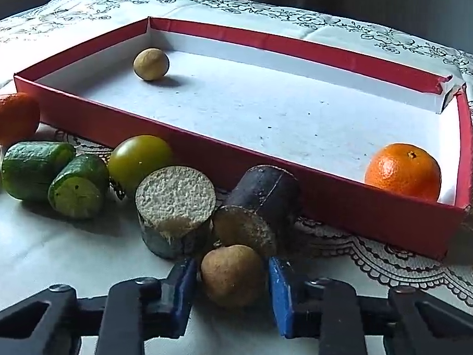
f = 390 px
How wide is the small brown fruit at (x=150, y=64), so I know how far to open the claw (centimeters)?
It measures about 3.1 centimeters.
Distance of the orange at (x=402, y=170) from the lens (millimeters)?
It's about 189 millimeters away.
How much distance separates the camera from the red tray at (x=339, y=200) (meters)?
It's 0.188 meters away.
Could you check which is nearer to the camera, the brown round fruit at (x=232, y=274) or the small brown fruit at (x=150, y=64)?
Closer: the brown round fruit
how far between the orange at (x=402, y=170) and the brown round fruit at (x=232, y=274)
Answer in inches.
4.2 inches
